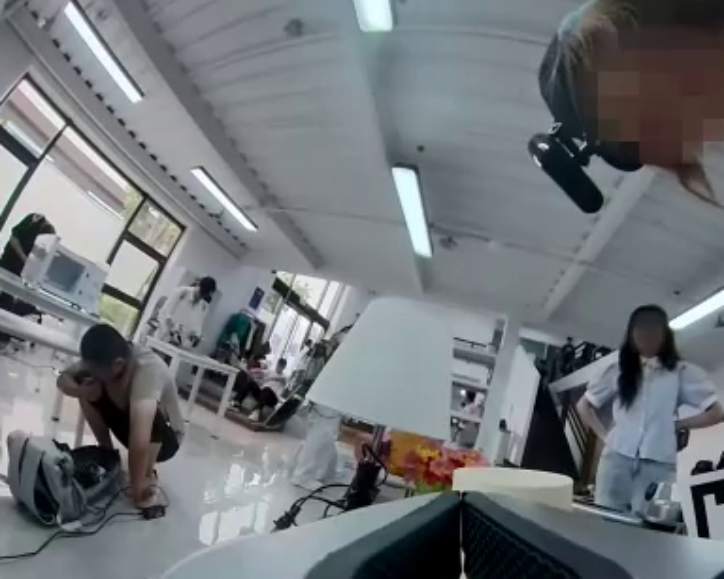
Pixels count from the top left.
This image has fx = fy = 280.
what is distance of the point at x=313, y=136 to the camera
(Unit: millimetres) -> The camera is 2720 millimetres from the point at x=313, y=136.
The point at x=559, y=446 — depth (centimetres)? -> The depth is 408.7 centimetres.
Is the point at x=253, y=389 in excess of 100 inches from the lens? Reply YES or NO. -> YES.
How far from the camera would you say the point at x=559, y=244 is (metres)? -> That's 2.461 metres.
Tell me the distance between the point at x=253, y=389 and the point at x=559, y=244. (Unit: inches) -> My estimate is 184.6 inches.
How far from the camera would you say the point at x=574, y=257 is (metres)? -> Estimated at 2.430 metres.
